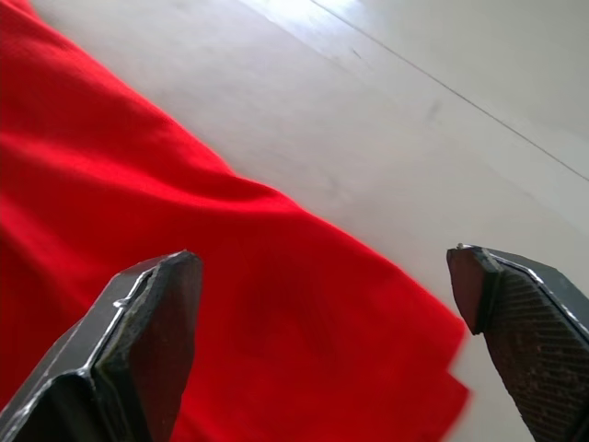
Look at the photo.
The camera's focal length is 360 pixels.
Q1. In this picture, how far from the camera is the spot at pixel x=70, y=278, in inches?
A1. Close to 5.0 inches.

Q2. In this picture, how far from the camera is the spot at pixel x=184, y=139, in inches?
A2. Close to 6.7 inches.

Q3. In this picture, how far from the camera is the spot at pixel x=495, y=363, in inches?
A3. Close to 3.3 inches.

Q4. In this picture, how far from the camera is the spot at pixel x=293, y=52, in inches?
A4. Close to 8.8 inches.

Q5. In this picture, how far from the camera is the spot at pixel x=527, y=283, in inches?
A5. Close to 2.8 inches.

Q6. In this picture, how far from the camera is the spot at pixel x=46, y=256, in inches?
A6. Close to 5.2 inches.

